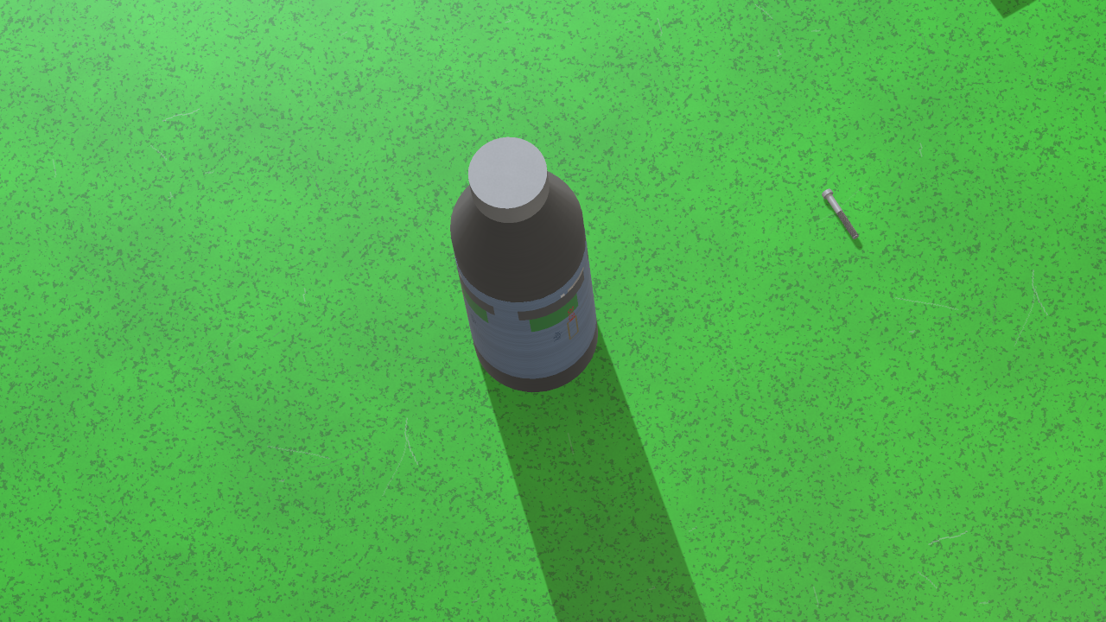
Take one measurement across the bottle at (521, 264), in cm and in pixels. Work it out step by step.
True span ≈ 5.1 cm
Edges: (459, 274), (588, 254)
Span in the image = √((588 - 459)² + (274 - 254)²) = 131 px
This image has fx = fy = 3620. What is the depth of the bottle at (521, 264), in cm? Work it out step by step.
Distance from the camera = focal length · true span / span in the image = 3620 · 5.1 / 131 = 140.9 cm
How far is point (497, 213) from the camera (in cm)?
136.7
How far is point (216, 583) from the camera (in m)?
1.475
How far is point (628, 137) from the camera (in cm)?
154.4
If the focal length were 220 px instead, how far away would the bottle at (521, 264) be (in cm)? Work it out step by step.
Distance from the camera = focal length · true span / span in the image = 220 · 5.1 / 131 = 8.6 cm
